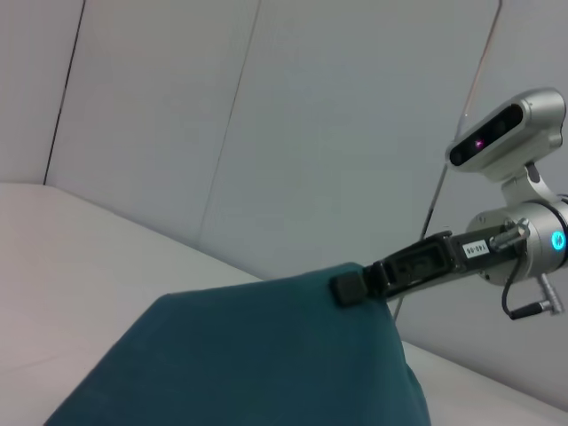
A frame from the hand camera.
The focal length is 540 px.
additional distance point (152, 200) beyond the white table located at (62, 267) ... 328 millimetres
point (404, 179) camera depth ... 813 millimetres
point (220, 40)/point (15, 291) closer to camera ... point (15, 291)
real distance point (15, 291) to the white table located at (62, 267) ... 112 millimetres
